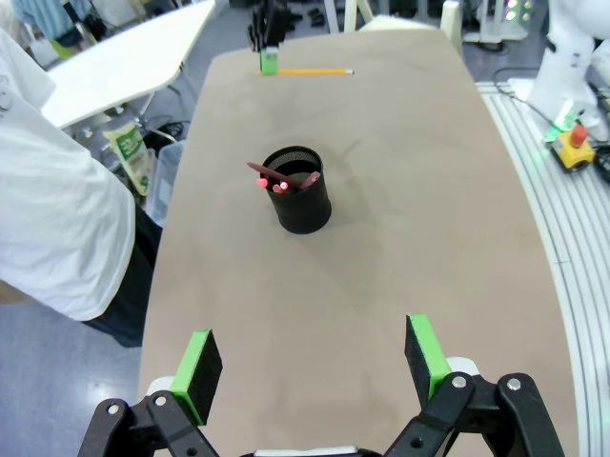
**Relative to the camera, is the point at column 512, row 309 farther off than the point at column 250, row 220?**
Nope

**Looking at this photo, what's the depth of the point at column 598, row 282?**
0.494 metres

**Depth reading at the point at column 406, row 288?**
0.440 metres

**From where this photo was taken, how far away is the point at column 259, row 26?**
0.453 metres

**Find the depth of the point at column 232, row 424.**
0.391 metres

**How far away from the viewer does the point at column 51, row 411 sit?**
1.377 metres

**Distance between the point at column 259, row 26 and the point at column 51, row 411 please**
2.097 metres

